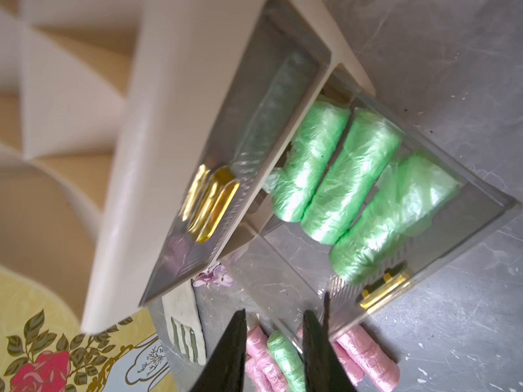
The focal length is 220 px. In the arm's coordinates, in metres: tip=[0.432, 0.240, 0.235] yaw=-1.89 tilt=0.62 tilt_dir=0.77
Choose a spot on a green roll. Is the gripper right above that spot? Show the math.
Green roll: pixel (374, 139)
Going straight down, the gripper lands at: (340, 237)
Offset right in the image ≈ 0.021 m
Offset up in the image ≈ 0.076 m
Image right, in the arm's axes = (cos(yaw), sin(yaw)) = (cos(-1.89), sin(-1.89)) = (-0.314, -0.949)
Image up, in the arm's axes = (-sin(yaw), cos(yaw)) = (0.949, -0.314)
Move = offset right · image right + offset up · image up = 0.021 · (-0.314, -0.949) + 0.076 · (0.949, -0.314) = (0.066, -0.044) m
New position = tip + move = (0.432, 0.240) + (0.066, -0.044) = (0.498, 0.196) m
Length of the move = √(0.066² + (-0.044)²) = 0.079 m
Lined up (within 0.02 m)? 0.079 ≥ 0.02, so no
